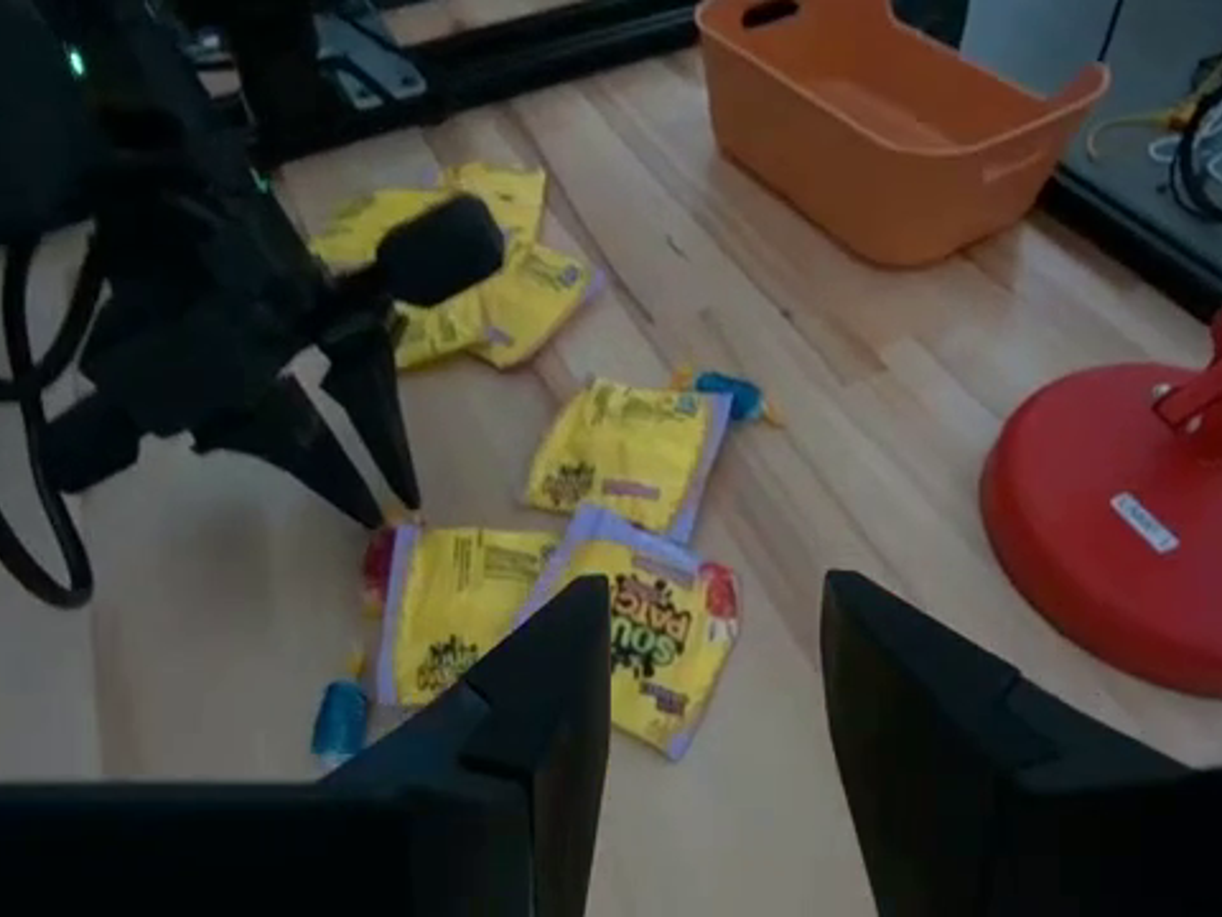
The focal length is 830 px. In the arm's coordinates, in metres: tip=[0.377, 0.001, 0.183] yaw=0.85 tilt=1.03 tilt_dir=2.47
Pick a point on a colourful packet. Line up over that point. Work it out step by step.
Colourful packet: at (675, 607)
Going straight down, the gripper lands at: (702, 903)
Gap right in the image ~ -0.003 m
Gap up in the image ~ 0.099 m
Image right, in the arm's axes = (cos(yaw), sin(yaw)) = (cos(0.85), sin(0.85)) = (0.660, 0.751)
Image up, in the arm's axes = (-sin(yaw), cos(yaw)) = (-0.751, 0.660)
Move = gap right * image right + gap up * image up = -0.003 * (0.660, 0.751) + 0.099 * (-0.751, 0.660) = (-0.076, 0.063) m
Goal = tip + move = (0.377, 0.001) + (-0.076, 0.063) = (0.301, 0.064) m
Distance to move = sqrt((-0.076)**2 + 0.063**2) = 0.099 m
Already lined up (within 0.02 m)? 0.099 >= 0.02, so no
